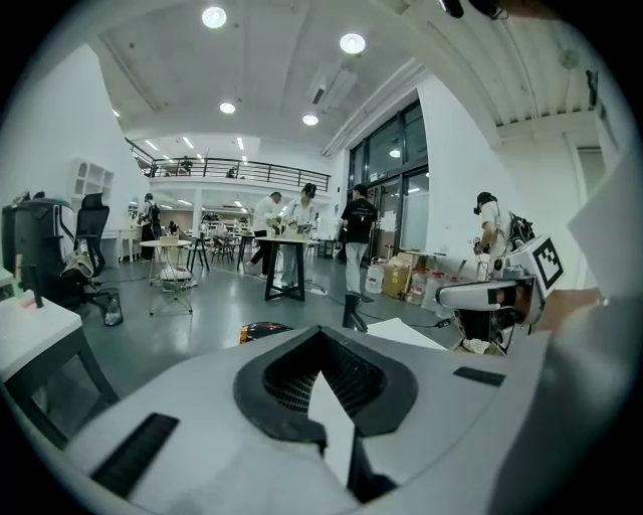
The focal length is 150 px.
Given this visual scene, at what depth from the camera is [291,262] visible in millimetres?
2179

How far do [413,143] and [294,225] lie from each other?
373.8 centimetres

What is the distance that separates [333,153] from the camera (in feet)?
19.677

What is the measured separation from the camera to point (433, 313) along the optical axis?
163.7cm

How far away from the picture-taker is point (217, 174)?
5.128m

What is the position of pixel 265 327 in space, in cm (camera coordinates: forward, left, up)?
(37.0, 14.5, -20.4)

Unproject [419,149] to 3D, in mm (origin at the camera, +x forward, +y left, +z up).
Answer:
(2810, -2416, 2477)

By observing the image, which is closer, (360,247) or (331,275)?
(360,247)

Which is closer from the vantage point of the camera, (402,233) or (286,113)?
(402,233)

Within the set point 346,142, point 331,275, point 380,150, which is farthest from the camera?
point 346,142

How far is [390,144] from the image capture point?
11.878 feet

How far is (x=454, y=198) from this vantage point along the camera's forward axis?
6.031ft

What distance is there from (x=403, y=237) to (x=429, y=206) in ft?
3.709

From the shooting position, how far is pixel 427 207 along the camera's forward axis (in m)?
2.698

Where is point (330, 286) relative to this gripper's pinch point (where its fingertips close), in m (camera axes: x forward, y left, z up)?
(2.414, -0.177, -0.529)

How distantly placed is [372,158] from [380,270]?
13.311 feet

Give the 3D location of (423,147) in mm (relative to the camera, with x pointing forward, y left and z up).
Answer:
(2703, -2463, 2476)

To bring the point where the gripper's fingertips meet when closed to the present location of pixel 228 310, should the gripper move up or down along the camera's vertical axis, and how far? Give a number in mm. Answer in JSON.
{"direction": "down", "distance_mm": 548}

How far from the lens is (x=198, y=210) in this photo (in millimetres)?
4579

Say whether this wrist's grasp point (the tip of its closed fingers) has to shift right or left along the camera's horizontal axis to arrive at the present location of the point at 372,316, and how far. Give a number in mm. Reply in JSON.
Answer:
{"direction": "right", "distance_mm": 602}

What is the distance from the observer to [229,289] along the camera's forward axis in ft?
6.167

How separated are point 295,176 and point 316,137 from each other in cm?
200.0

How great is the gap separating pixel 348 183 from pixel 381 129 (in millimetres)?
2281

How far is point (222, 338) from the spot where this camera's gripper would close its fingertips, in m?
1.269

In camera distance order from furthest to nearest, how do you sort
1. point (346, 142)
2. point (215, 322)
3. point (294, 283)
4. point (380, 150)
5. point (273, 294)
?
1. point (346, 142)
2. point (380, 150)
3. point (294, 283)
4. point (273, 294)
5. point (215, 322)

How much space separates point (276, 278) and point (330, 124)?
5952mm

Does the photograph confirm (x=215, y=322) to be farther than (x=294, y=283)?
No
